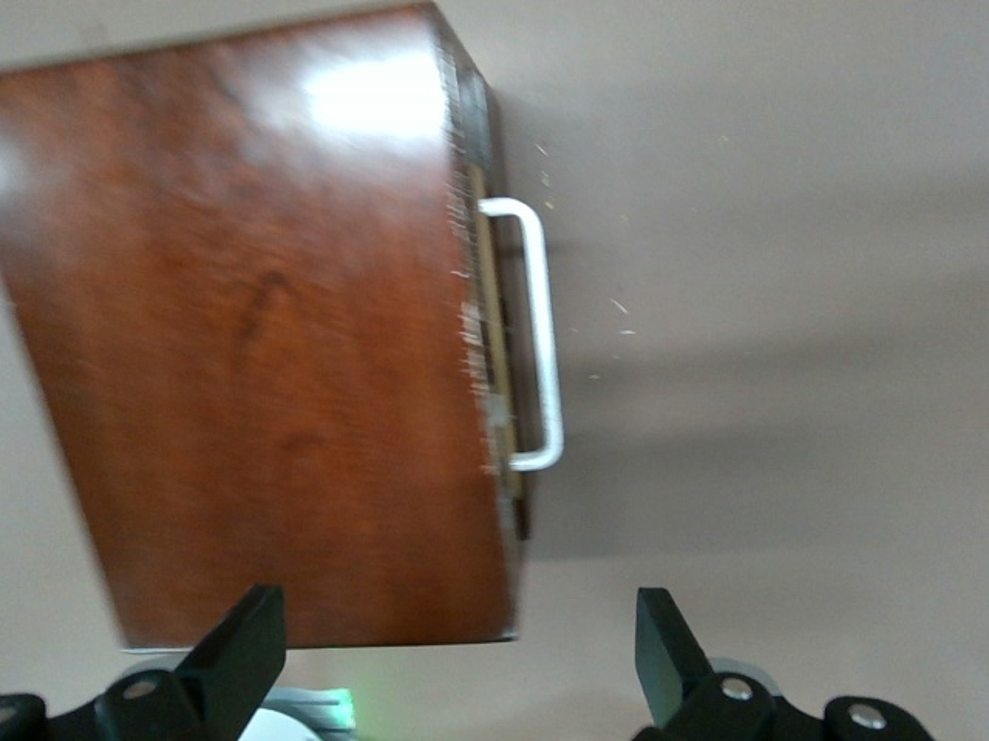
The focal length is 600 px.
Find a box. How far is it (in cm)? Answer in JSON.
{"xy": [263, 357], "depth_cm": 32.1}
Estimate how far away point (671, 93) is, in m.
0.454
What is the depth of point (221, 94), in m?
0.287
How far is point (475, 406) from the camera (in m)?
0.316
